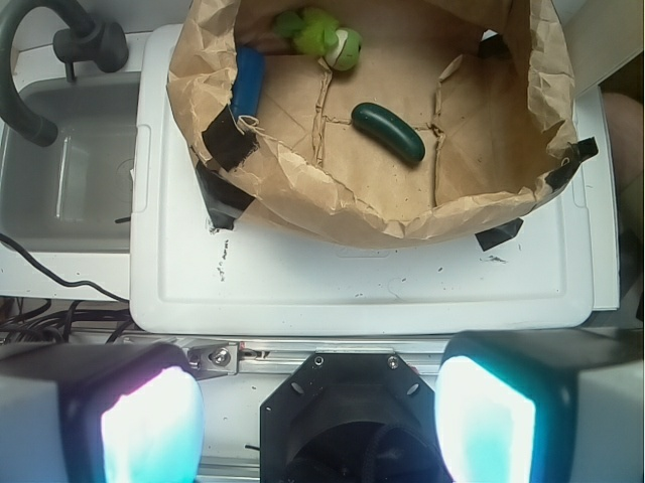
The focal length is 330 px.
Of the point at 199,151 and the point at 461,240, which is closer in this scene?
the point at 199,151

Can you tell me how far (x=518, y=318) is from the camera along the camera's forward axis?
27.7 cm

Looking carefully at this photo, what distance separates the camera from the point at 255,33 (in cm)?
27.7

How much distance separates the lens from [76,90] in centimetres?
31.9

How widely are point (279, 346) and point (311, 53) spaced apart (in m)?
0.25

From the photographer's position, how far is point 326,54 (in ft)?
0.89

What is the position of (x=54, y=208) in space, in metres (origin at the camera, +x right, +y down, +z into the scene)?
(-0.247, -0.037, 0.311)

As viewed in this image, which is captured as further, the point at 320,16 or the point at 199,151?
the point at 320,16

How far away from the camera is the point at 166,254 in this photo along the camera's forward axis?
0.29m

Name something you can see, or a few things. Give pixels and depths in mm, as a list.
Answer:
- white plastic lid (352, 292): 283 mm
- grey basin (60, 172): 317 mm

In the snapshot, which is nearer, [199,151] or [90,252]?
[199,151]

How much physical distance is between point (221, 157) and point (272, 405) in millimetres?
182

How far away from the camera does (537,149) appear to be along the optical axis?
0.22 metres

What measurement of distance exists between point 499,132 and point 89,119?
39.1 centimetres

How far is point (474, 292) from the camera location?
280 millimetres

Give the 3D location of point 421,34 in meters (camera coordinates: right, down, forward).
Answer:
(0.105, -0.193, 0.290)

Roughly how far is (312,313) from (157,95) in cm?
24.8

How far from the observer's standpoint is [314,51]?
0.27 meters
